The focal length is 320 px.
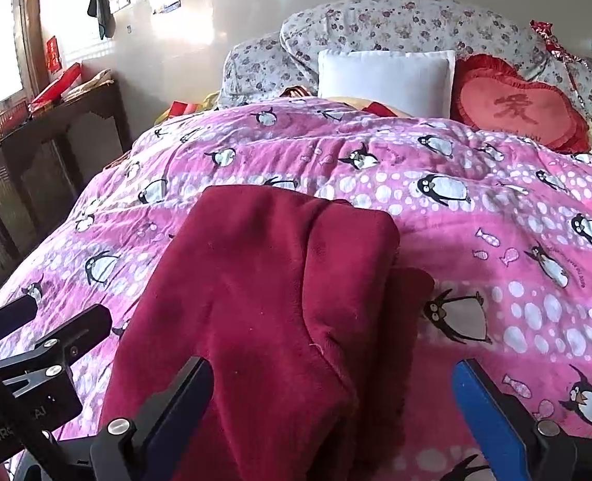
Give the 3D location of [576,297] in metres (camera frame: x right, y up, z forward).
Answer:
(0.246, -0.045, 0.196)

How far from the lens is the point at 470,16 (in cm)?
70.2

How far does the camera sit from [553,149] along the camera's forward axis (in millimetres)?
579

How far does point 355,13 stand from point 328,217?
95.4 centimetres

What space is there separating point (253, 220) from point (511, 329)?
218 mm

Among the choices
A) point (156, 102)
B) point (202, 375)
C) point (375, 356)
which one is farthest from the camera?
point (156, 102)

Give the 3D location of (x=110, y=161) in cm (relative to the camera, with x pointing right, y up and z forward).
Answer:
(-131.6, 57.9, 192.5)

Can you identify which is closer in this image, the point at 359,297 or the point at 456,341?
the point at 359,297

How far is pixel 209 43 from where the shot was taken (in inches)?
51.69

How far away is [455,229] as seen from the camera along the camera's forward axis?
26.5 cm

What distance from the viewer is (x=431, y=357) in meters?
0.193

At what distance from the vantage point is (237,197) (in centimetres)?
27.1

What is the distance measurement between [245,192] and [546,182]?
39.9cm

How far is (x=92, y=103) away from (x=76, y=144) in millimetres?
705

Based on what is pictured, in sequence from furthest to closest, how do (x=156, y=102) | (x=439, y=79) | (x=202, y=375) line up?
(x=156, y=102)
(x=439, y=79)
(x=202, y=375)

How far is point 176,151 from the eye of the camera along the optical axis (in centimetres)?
46.0

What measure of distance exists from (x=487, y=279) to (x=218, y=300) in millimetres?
209

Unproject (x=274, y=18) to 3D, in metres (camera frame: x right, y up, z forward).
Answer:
(-0.126, 0.978, 1.156)

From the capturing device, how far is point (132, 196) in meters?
0.450

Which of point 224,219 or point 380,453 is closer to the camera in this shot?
point 380,453

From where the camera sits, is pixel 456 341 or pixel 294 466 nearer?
pixel 294 466

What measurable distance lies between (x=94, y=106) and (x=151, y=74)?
1.275 feet

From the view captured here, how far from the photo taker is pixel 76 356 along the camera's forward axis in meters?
0.116
